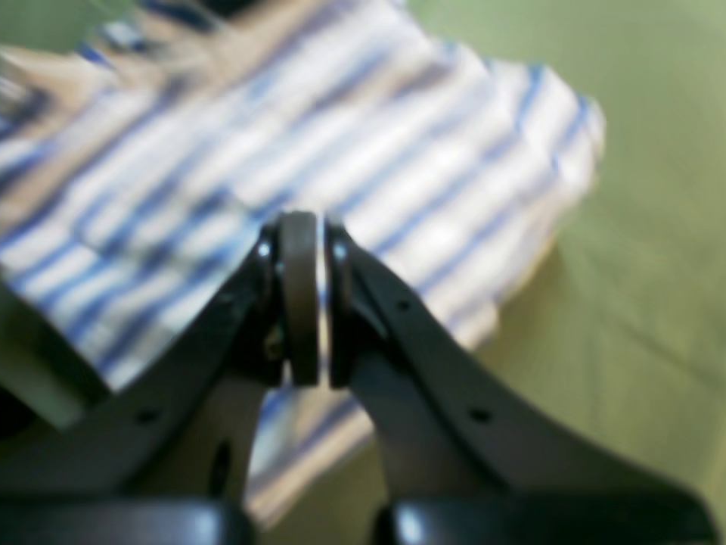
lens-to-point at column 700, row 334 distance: 20.1cm
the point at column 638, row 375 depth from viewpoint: 19.7cm
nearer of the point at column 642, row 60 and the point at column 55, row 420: the point at column 55, row 420
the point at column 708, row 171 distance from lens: 21.8cm
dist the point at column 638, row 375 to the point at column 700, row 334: 3.4cm
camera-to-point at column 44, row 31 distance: 23.7cm
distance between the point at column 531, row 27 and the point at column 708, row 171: 11.5cm
